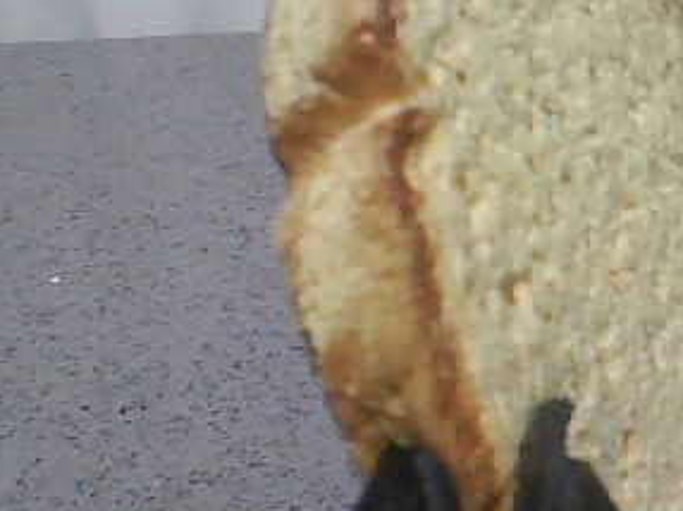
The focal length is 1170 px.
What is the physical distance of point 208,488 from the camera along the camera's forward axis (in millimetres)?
394

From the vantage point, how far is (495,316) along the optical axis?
4.69 inches

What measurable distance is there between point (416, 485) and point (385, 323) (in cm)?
1.6

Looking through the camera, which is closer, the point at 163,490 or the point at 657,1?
the point at 657,1

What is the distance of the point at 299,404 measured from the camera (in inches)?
16.80

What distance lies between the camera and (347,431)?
11.9cm

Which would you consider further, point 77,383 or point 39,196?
point 39,196

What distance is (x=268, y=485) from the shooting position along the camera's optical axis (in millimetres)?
393

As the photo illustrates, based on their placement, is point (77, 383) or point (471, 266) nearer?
point (471, 266)

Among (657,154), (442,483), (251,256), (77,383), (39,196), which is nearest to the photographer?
(442,483)

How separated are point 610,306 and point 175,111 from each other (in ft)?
1.739

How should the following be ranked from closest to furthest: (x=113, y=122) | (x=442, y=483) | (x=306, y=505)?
(x=442, y=483), (x=306, y=505), (x=113, y=122)

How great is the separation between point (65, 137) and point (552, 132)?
0.516 m

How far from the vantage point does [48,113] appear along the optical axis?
653 millimetres

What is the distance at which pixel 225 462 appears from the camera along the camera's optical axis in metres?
0.403

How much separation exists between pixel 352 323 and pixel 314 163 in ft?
0.062

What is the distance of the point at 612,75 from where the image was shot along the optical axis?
157 millimetres

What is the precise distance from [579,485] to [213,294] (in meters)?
0.394

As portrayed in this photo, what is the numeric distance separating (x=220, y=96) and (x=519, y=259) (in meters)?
0.550

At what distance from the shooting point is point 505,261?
0.124 meters

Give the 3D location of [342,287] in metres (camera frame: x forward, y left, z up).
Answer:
(0.118, 0.000, -0.003)

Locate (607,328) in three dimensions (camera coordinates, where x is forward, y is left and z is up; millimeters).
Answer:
(138, -32, -9)

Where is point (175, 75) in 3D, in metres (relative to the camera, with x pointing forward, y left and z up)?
(0.691, 0.093, 0.103)
